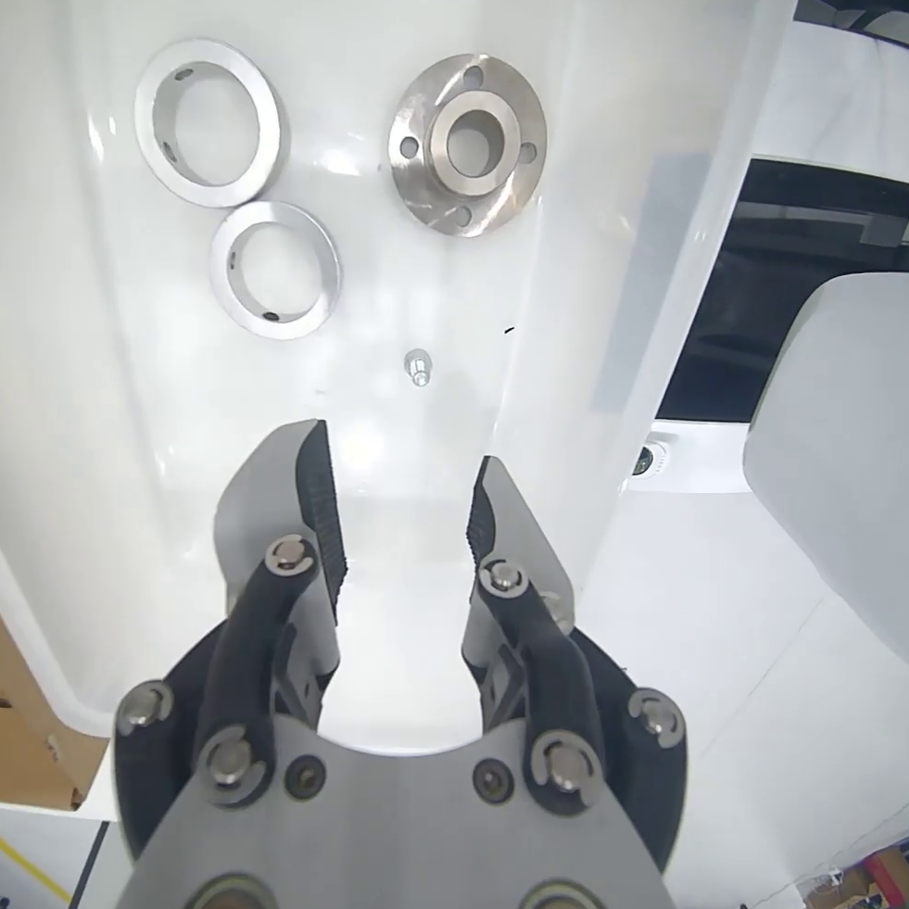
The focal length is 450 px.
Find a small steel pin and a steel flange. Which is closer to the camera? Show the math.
Small steel pin: pixel (417, 366), depth ≈ 20.2 cm
Steel flange: pixel (423, 187), depth ≈ 16.2 cm
Depths: 16.2 < 20.2
Answer: steel flange
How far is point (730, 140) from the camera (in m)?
0.084
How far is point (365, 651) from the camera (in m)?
0.310
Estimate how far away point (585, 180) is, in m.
0.165
